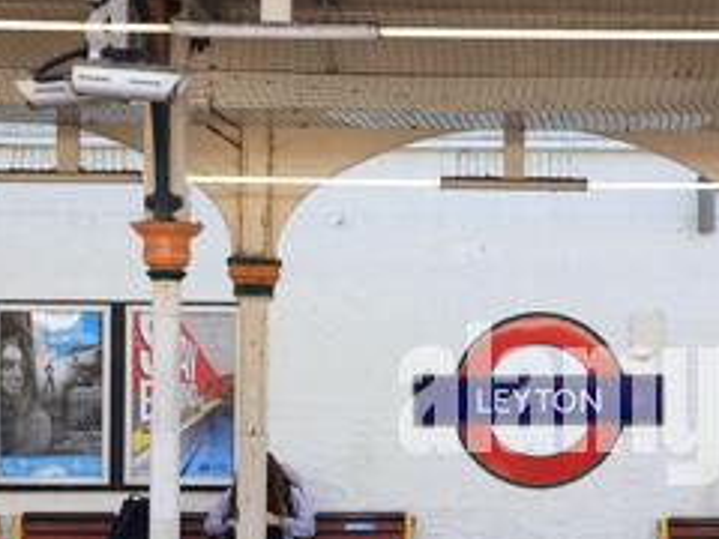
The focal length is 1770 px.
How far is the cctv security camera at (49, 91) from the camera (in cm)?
707.4
